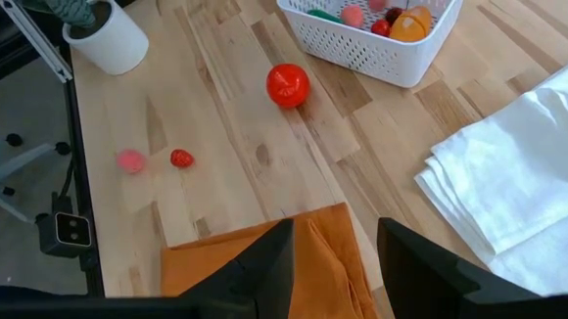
**Question:** I need the width of the red tomato-like ball seen at (288,84). (Unit: centimeters) Round it.
**Answer:** 5 cm

